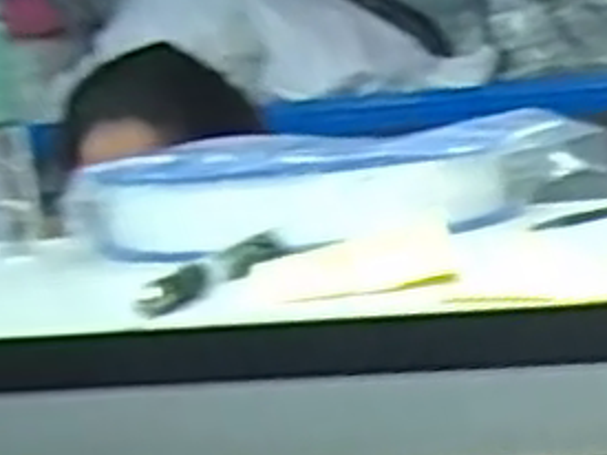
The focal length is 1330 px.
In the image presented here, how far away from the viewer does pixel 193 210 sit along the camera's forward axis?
23.80 inches

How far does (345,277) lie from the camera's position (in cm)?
51.0

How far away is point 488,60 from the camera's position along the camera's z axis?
2.253 metres

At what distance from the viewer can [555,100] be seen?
7.049 ft

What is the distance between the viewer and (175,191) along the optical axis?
1.999 ft

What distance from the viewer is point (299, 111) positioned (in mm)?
2124

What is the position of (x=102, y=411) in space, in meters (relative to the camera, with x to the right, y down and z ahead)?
(-0.066, 0.062, 0.452)

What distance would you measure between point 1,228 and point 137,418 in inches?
9.45

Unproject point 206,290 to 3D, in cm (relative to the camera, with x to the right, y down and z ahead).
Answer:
(-3.5, 2.3, 48.8)

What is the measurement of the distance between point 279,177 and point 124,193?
0.093m

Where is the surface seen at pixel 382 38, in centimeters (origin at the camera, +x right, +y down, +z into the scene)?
(13.4, -31.4, 222.7)

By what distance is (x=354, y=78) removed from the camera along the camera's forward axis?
86.89 inches

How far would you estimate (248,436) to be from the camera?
0.455m

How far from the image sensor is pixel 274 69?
7.290 ft
